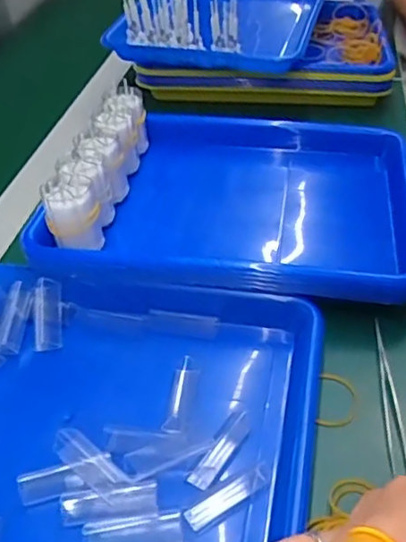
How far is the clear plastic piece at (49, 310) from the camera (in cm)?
45.8
